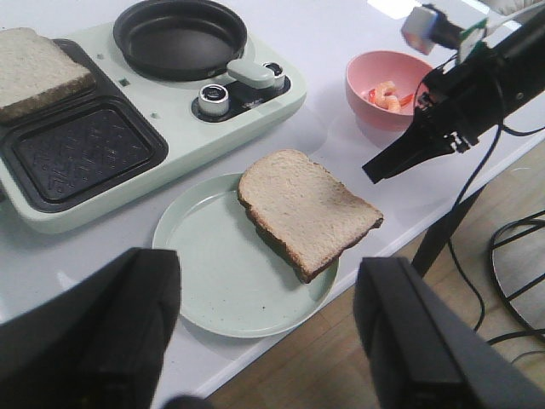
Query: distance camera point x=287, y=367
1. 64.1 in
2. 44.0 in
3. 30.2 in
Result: 2
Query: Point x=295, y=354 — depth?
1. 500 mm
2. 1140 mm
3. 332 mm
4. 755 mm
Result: 2
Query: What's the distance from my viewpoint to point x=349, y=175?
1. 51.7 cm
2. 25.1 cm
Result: 1
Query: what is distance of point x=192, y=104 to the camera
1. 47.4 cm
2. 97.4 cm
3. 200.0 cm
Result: 1
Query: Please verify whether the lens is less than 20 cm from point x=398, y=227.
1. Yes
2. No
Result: 2
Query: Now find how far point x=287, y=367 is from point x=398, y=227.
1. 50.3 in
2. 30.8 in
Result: 2
